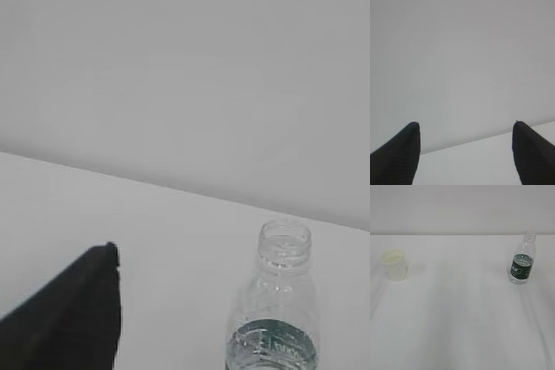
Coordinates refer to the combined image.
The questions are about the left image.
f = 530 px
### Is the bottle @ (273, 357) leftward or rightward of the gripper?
Right.

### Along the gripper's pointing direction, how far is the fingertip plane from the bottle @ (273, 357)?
0.135m.

